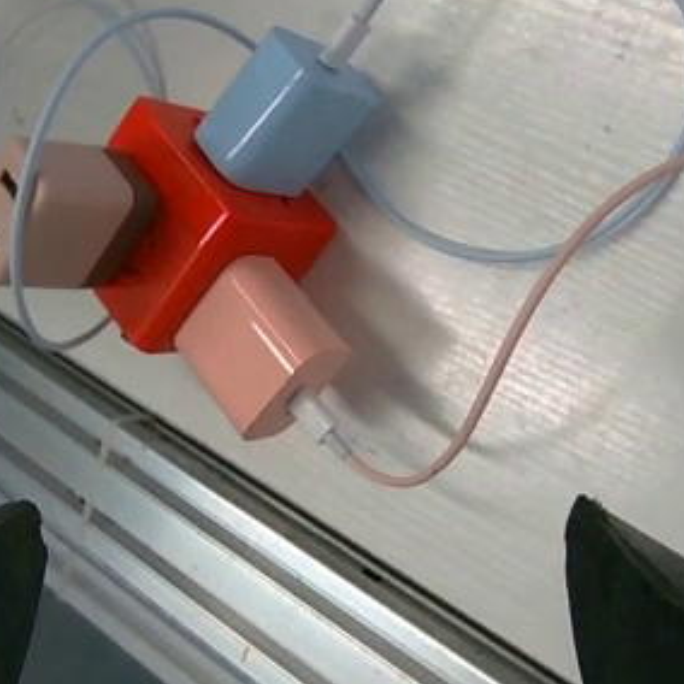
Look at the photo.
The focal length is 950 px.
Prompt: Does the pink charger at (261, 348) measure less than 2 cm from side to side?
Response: No.

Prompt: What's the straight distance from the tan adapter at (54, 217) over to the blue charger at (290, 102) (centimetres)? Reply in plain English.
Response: The actual distance between the tan adapter at (54, 217) and the blue charger at (290, 102) is close to 8 cm.

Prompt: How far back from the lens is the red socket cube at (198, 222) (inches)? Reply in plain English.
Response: The red socket cube at (198, 222) has a depth from the camera of 11 in.

